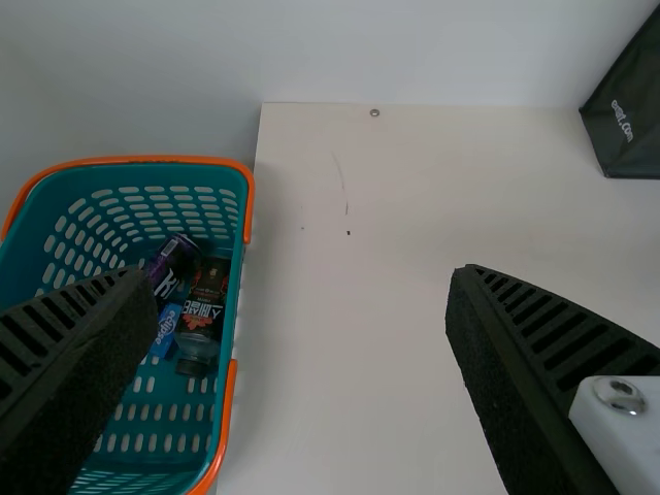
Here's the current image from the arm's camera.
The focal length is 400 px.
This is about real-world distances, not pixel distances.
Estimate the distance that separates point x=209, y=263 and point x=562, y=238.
around 46.7 cm
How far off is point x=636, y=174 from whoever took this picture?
around 53.8 cm
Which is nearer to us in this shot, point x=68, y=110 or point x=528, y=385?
point x=528, y=385
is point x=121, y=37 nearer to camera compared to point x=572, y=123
yes
